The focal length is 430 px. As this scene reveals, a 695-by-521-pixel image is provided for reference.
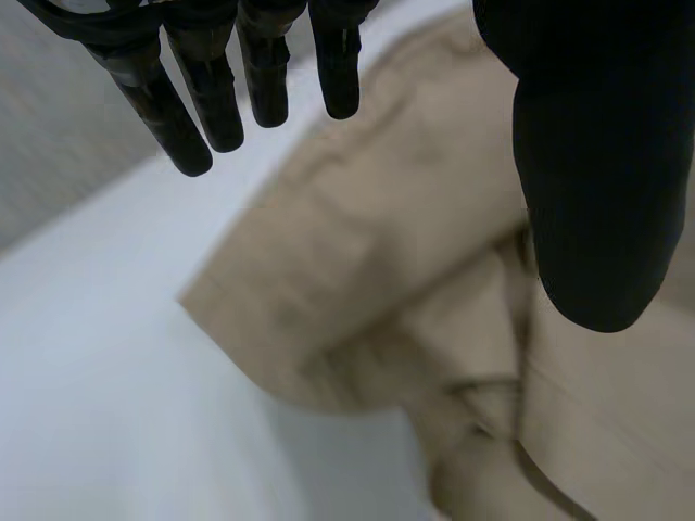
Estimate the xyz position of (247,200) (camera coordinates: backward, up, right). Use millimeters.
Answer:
(-471, 71, -112)

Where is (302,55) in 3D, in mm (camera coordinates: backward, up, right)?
(-671, 330, -73)

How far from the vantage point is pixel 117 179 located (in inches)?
24.41

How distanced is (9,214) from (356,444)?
0.588 meters

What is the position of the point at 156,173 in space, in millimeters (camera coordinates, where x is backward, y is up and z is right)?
(-595, 128, -269)

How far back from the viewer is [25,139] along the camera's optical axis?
0.543 metres

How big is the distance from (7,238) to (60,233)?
8.4cm

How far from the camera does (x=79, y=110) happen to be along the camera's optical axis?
21.91 inches

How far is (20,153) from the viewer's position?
0.547 metres

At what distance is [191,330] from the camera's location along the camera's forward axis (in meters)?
0.367

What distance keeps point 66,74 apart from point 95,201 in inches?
6.54

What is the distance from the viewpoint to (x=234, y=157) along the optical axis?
1.787 feet

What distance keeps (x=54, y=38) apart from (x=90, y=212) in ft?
0.702

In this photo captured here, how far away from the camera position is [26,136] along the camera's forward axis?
0.541 metres

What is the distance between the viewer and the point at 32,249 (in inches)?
22.58

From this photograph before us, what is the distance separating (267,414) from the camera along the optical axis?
0.293m

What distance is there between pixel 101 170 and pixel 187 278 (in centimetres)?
30.8
